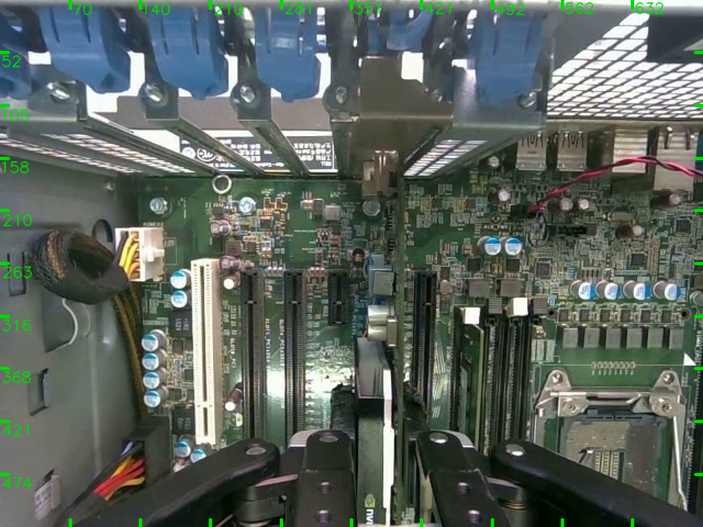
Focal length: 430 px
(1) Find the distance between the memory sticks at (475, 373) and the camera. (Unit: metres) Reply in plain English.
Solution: Measured from the camera, the memory sticks at (475, 373) are 0.197 m away.
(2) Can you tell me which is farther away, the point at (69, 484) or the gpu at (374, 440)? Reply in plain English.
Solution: Comparing the gpu at (374, 440) and the point at (69, 484), the more distant object is the point at (69, 484).
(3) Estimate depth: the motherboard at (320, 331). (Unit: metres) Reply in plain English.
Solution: The distance between the lens and the motherboard at (320, 331) is 0.209 m.
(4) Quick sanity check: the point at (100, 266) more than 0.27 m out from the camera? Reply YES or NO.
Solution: NO.
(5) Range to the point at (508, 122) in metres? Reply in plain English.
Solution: The depth at the point at (508, 122) is 0.095 m.
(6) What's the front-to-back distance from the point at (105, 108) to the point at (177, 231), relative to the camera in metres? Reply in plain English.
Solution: How much farther the point at (177, 231) is than the point at (105, 108) from the camera: 0.107 m.
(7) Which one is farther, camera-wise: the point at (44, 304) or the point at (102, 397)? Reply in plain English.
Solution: In this photo, of the point at (44, 304) and the point at (102, 397), the more distant one is the point at (102, 397).
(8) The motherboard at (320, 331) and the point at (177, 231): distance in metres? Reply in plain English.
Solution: The actual distance between the motherboard at (320, 331) and the point at (177, 231) is close to 0.082 m.
